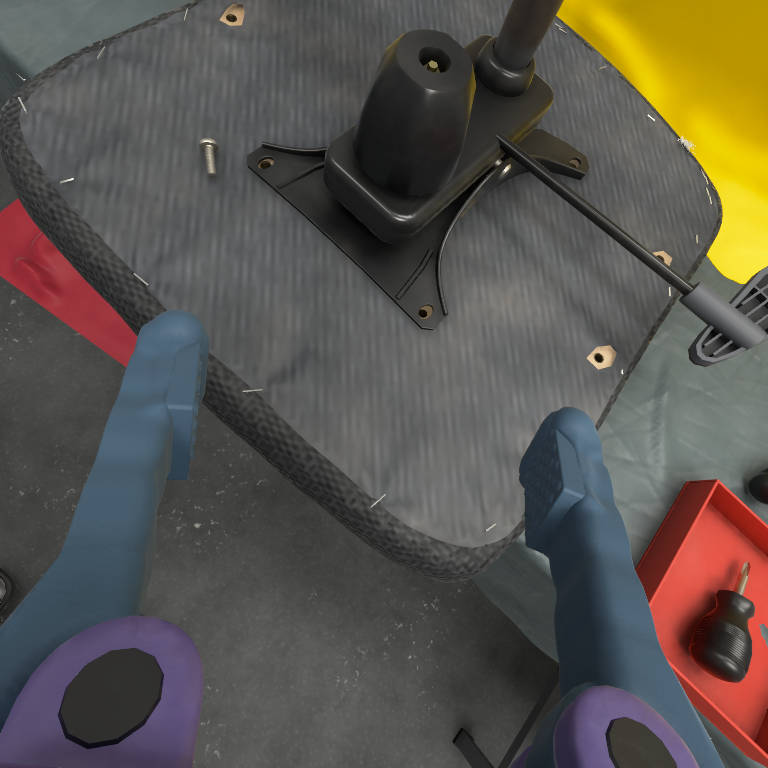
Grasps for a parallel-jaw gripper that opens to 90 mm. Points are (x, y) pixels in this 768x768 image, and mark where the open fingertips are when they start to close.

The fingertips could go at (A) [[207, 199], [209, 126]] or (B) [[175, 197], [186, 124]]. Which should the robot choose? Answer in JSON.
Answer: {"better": "A", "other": "misses"}

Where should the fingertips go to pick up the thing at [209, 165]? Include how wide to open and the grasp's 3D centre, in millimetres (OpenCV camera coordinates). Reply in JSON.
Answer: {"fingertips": [[209, 121], [214, 206]], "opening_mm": 68, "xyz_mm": [-116, -149, 296]}

